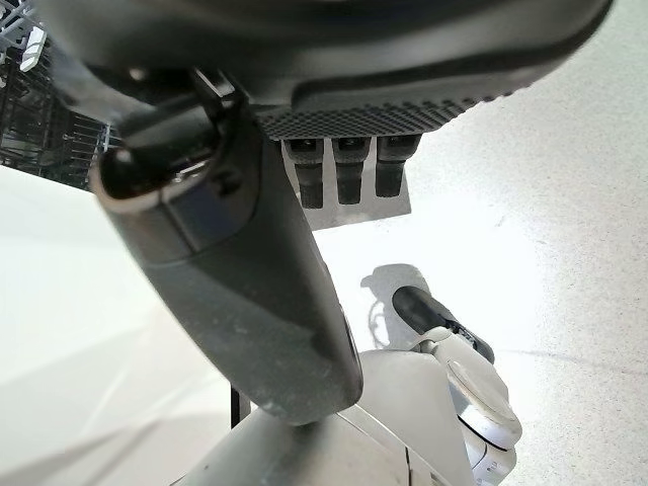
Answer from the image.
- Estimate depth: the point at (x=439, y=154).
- 65.0 cm
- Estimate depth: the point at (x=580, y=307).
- 53.9 cm
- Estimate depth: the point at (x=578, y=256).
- 54.8 cm
